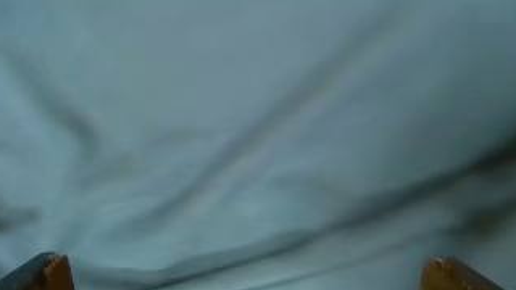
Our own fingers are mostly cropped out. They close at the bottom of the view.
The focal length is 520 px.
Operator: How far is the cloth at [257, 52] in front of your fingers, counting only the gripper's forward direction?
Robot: 0.172 meters
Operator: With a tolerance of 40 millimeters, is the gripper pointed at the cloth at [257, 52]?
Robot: yes
